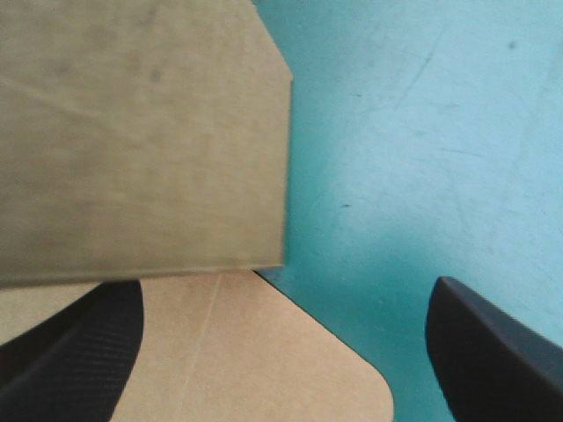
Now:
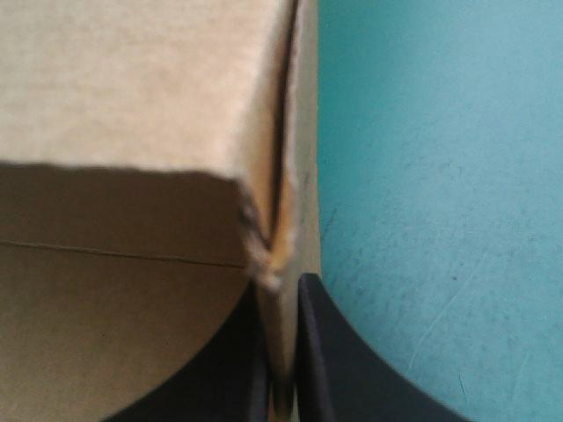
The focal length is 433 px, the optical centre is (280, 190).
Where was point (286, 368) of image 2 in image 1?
on the gripper
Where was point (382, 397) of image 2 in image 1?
on the gripper
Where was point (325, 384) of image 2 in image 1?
on the gripper
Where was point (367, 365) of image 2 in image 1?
on the gripper
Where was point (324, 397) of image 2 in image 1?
on the gripper
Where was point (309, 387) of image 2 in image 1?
on the gripper
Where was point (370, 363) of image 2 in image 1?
on the gripper
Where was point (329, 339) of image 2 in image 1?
on the gripper
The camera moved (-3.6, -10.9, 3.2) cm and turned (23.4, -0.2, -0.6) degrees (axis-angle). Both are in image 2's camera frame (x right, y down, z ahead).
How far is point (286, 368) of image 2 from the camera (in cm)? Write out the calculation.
Match in image 1: it moves with the camera, so can't triangulate
Depth by eye ≈ 9.3 cm
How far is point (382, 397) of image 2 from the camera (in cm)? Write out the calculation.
Match in image 1: it moves with the camera, so can't triangulate
Depth by eye ≈ 6.6 cm
